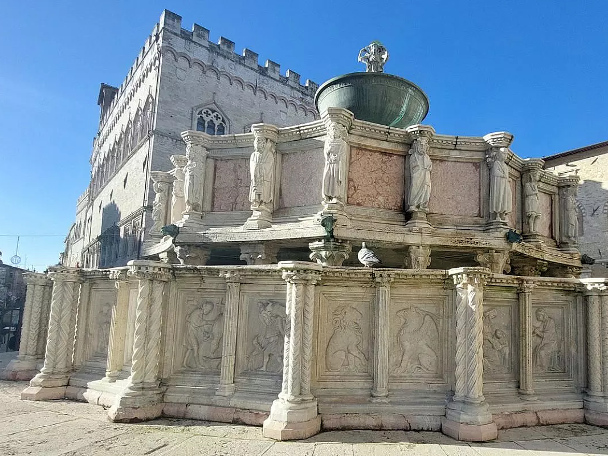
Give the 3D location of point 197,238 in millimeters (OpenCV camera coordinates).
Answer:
(-2198, 217, 9243)

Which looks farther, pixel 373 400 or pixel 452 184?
pixel 452 184

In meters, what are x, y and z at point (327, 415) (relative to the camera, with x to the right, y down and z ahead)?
(0.34, 2.65, 6.27)

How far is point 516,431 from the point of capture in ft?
20.5

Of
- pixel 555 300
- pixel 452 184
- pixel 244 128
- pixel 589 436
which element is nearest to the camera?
pixel 589 436

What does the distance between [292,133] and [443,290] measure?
14.9ft

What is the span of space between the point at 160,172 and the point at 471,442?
9.15m

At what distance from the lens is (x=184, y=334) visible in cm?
728

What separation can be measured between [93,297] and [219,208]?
9.96ft

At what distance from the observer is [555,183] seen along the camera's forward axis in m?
11.3

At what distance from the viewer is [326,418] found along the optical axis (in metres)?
6.24

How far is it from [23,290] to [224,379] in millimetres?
61136

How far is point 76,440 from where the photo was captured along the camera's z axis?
5767mm

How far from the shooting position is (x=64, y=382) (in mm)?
8080

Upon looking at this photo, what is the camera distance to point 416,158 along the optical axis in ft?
29.0

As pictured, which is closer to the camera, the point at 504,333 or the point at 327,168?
the point at 504,333

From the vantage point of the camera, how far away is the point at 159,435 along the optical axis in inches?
234

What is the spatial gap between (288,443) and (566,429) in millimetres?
4177

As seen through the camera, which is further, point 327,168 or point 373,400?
point 327,168

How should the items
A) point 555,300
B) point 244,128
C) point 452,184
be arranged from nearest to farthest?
point 555,300
point 452,184
point 244,128

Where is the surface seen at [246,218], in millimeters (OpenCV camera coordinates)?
(-1210, -211, 9400)

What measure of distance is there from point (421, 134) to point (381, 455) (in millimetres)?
6022

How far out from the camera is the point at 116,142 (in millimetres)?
41323
